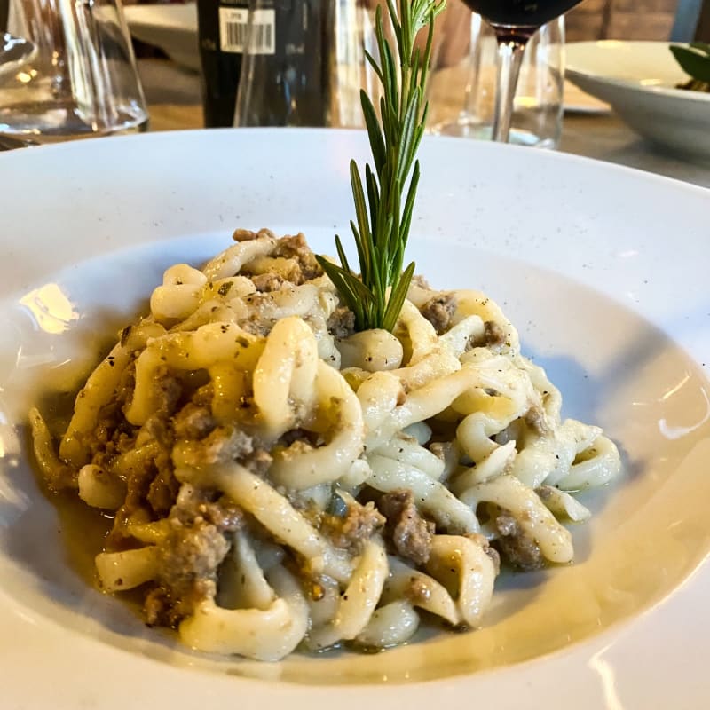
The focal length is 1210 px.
How far from the camera would you say the pasta is? (Unit: cm) Answer: about 30.9 cm
If I drew a straight line from the pasta seen at (319, 461) to the green leaf seen at (373, 131), how long would it be? (Unit: cm) Answer: about 9.7 cm
What is the direct line distance between pixel (106, 194) and pixel (473, 407)? (Unit: cm) Answer: about 16.8 cm
Verify: the green leaf seen at (373, 131) has smaller depth from the camera than pixel (106, 194). Answer: yes
Which of pixel (619, 182) and pixel (473, 407) is the camera farther from? Answer: pixel (619, 182)
What's the camera's distance to pixel (44, 451)? (Unit: cm) Answer: about 35.4 cm
What's the straight distance from pixel (44, 451) over to pixel (619, 182)? (Unit: cm) Answer: about 24.4 cm
